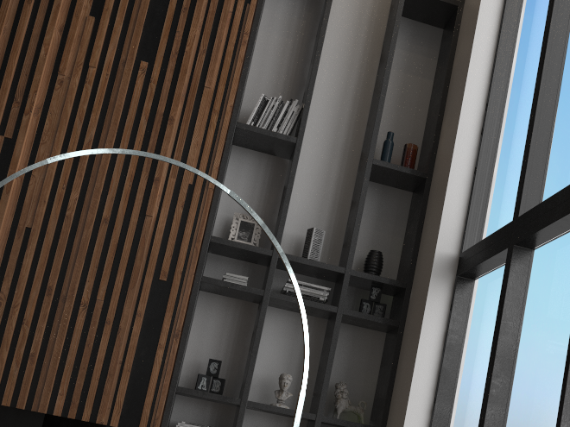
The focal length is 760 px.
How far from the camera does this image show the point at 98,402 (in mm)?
4601

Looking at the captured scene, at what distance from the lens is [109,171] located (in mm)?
5006

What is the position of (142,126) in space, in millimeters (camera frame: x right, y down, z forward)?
(-906, -538, 5095)

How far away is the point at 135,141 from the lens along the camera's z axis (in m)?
5.08

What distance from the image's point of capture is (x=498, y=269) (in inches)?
173

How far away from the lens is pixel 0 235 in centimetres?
480

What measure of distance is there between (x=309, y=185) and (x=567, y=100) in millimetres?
2115

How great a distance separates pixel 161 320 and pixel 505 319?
2.15 metres

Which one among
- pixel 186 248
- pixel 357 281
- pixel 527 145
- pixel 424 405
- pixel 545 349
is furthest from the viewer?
pixel 357 281

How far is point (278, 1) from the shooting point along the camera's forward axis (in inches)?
237

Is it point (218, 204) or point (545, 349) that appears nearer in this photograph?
point (545, 349)

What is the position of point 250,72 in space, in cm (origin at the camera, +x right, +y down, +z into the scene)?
(-24, -101, 585)

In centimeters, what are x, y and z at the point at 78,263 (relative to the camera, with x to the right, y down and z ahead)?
(-127, 32, 479)

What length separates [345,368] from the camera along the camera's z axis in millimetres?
5327

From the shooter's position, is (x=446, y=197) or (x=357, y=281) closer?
(x=446, y=197)

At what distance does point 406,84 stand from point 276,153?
119 cm

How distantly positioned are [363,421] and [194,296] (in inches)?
56.4

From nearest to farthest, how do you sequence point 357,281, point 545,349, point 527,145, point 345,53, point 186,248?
point 545,349, point 527,145, point 186,248, point 357,281, point 345,53

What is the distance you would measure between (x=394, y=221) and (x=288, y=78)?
132 centimetres

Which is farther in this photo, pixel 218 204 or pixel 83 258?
pixel 218 204

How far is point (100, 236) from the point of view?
4869 mm

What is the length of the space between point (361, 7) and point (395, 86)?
26.2 inches

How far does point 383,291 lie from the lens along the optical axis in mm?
5426
